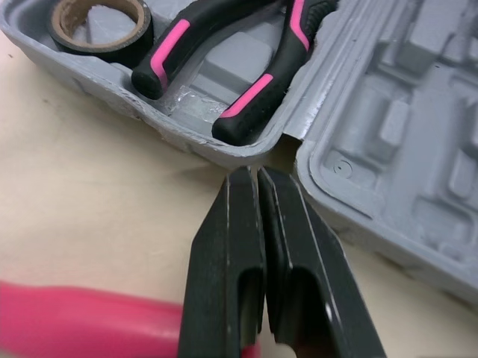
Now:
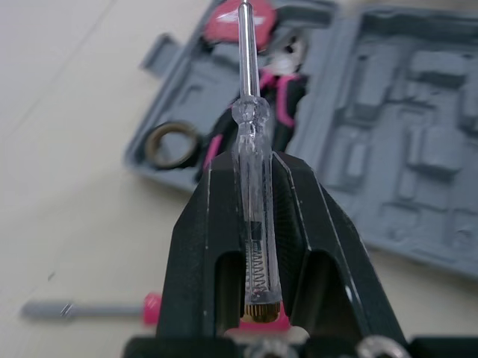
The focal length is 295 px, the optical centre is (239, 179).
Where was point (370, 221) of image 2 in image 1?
[398, 218]
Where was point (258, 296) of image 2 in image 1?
moved
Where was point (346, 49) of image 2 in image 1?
out of view
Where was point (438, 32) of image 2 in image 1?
out of view
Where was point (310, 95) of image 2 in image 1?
[343, 12]
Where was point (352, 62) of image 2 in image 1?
out of view
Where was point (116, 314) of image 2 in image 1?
out of view
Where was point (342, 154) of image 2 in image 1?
[372, 110]
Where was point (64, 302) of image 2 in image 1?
out of view
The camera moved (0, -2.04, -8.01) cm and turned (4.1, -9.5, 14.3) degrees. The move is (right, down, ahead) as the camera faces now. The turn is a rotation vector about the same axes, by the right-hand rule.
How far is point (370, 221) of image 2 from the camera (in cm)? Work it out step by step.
Match in image 1: (398, 218)
Lens distortion: small
Without the rotation = (398, 218) rotated by (-4.1, 9.5, -14.3) degrees = (478, 193)
Disparity in x = 478 - 370 = 108 px
Pixels from centre = 478 - 239 = 239 px
Depth = (focal length * move right - pixels from centre * move ahead) / disparity = (295 * 0 - 239 * (-8.01)) / 108 = (0 - (-1914.39)) / 108 = 1914.39 / 108 = 17.7 cm
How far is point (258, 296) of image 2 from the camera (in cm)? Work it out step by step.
Match in image 1: it moved, so can't triangulate
Estimated depth ~ 8.0 cm
